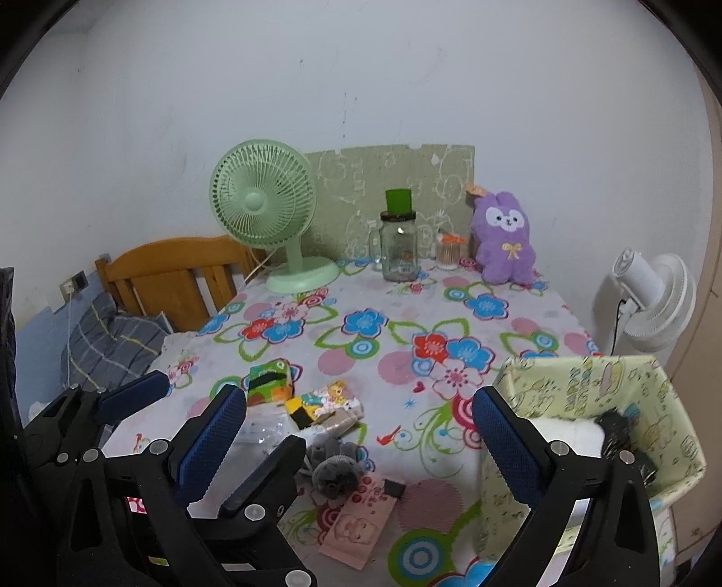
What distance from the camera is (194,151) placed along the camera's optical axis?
1.971 feet

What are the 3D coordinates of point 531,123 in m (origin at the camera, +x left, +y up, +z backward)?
(-0.403, 0.433, -0.445)

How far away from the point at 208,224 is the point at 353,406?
0.715 meters

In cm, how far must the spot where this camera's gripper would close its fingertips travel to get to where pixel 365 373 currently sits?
22.4

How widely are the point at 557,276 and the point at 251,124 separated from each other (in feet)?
2.970

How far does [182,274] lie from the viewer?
0.790 meters

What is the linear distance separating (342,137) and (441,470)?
0.652m

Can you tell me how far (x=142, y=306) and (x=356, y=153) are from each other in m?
1.046

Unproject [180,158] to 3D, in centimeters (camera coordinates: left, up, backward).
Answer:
(53.3, 45.1, -61.3)

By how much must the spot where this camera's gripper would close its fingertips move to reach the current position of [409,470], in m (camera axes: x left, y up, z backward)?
(-0.047, -0.115, -0.097)

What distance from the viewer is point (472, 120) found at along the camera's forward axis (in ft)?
1.576

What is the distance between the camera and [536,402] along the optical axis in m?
0.208

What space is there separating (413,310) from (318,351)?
0.582ft

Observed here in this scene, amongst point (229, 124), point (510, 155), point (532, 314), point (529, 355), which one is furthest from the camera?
point (229, 124)

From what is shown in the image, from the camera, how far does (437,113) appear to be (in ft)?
1.606

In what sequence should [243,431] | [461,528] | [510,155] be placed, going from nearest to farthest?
1. [461,528]
2. [243,431]
3. [510,155]

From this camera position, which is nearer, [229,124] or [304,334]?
[304,334]

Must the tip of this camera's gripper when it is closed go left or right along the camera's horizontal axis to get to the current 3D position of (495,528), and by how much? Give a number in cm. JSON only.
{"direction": "right", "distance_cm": 9.8}

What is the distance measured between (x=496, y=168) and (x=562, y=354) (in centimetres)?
44.4

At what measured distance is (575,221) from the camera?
53.4 centimetres

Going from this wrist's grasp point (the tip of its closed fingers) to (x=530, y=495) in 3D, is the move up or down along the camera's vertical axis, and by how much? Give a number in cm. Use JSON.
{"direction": "down", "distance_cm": 1.9}

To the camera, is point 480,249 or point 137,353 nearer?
point 480,249

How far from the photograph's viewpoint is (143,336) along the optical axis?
75.5 centimetres

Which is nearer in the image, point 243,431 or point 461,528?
point 461,528

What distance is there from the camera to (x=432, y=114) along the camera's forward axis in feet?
1.615

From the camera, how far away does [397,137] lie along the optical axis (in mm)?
537

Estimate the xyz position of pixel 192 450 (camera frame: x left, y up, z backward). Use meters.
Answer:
(0.051, -0.043, -0.066)
